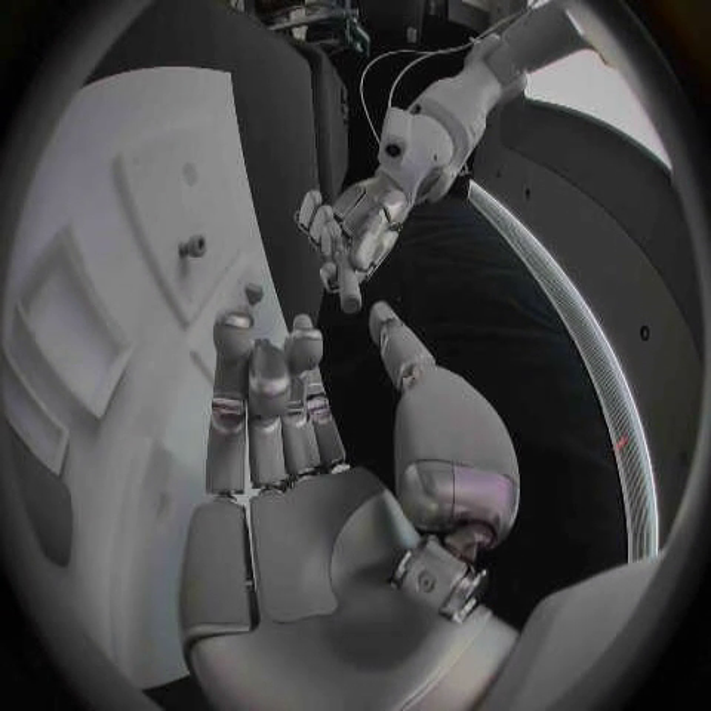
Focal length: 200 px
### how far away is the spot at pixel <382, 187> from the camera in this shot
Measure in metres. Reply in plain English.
0.222 m from the camera.

